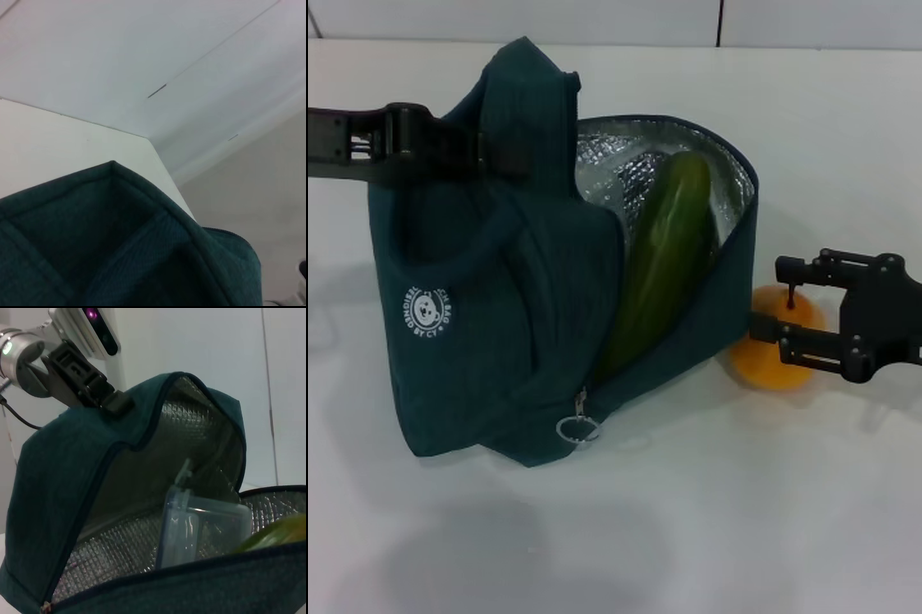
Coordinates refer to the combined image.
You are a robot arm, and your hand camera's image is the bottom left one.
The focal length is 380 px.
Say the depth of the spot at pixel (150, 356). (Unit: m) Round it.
Roughly 0.94 meters.
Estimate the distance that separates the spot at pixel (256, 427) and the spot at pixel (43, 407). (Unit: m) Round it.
Roughly 0.88 meters.
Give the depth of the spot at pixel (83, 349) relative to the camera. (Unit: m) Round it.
Roughly 0.43 meters.
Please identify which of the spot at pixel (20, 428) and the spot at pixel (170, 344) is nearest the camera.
The spot at pixel (170, 344).
